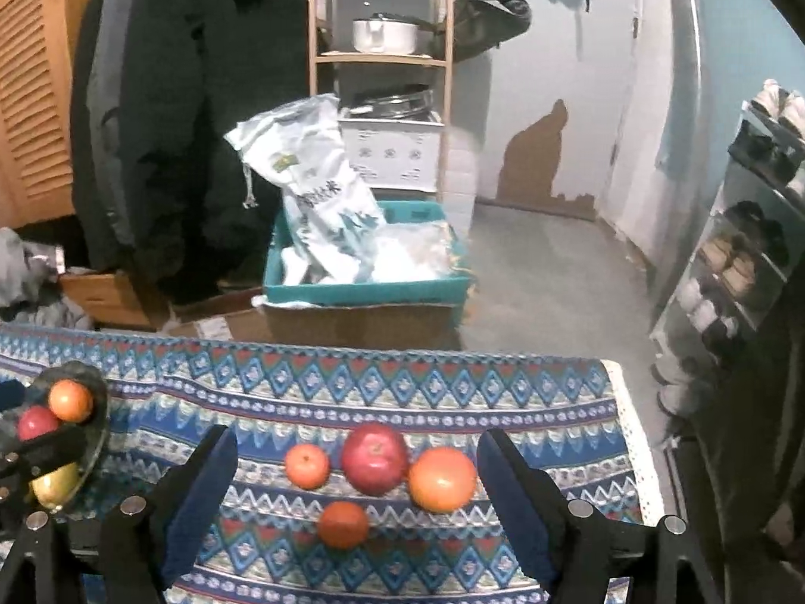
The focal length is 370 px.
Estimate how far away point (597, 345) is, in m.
0.970
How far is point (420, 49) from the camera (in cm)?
67.2
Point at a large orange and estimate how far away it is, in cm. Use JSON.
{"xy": [442, 479], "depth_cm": 30.8}
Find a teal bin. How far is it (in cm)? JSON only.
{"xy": [452, 289], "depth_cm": 60.4}
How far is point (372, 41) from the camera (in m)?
0.603
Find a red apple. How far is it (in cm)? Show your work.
Pixel: (373, 450)
Endpoints: (344, 475), (404, 442)
Apparent size = √((404 - 344)² + (475 - 442)²) = 68 px
True size ≈ 6.3 cm
Depth = focal length · true size / apparent size = 370 · 6.3 / 68 = 34.3 cm
